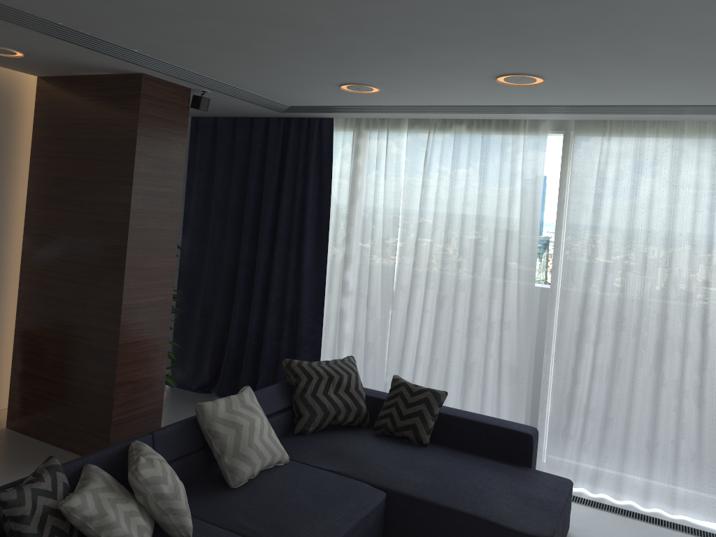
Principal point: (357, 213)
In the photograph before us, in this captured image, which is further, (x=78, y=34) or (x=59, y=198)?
(x=59, y=198)

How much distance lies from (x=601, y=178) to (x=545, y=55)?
5.62ft

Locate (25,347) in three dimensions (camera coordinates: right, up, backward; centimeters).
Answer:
(-237, -95, -440)

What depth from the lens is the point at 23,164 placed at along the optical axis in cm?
455

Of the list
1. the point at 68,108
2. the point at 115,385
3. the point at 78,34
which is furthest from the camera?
the point at 68,108

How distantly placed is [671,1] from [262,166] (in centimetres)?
402

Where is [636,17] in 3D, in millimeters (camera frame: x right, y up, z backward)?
(997, 702, -2209)

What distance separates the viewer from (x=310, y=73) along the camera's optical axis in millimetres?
3571

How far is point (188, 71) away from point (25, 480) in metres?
2.40

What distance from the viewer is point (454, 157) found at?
188 inches

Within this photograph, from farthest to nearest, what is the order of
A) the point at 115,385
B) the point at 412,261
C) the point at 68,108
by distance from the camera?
1. the point at 412,261
2. the point at 68,108
3. the point at 115,385

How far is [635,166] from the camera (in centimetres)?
414

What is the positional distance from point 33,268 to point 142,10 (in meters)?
2.57

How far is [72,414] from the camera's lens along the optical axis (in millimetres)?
4158

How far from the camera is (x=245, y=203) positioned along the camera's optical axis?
5637 millimetres

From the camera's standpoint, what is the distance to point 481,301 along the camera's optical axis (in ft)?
15.4

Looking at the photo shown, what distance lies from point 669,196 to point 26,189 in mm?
4539

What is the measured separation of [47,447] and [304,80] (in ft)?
9.90

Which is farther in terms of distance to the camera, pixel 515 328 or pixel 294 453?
pixel 515 328

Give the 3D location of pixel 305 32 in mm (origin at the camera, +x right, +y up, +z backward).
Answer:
(-233, 810, -2765)

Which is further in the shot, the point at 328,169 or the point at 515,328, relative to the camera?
the point at 328,169

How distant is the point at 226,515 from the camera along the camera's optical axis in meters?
2.88

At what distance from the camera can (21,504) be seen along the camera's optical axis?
216 cm
